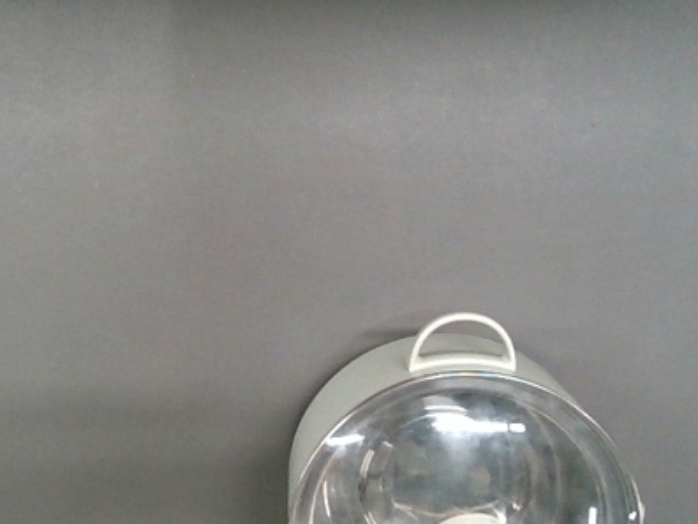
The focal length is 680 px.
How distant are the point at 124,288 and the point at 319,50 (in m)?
0.252

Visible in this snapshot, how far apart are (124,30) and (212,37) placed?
0.233 feet

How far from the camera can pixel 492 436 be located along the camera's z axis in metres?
0.557

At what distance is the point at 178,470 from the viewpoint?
58.3cm

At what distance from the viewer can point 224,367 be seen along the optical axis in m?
0.577

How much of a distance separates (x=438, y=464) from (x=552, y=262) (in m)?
0.193

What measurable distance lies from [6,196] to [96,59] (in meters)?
0.137

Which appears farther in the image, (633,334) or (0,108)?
(633,334)

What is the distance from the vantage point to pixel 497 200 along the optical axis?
0.577 metres

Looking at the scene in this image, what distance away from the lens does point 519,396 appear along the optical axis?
18.32 inches

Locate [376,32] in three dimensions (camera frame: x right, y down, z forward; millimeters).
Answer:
(20, -179, 560)

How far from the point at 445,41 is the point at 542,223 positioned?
16.5 centimetres

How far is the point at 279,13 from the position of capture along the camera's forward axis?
555 mm

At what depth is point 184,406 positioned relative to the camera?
0.578 metres

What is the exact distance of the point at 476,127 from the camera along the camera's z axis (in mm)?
571

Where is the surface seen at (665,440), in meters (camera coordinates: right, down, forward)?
(0.272, 0.155, 0.602)

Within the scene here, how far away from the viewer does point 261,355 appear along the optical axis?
1.895 feet

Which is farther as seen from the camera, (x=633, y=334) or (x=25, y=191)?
(x=633, y=334)

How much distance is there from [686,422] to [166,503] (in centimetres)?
46.0

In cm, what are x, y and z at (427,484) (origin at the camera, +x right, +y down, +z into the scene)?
(6.5, 18.7, 56.6)
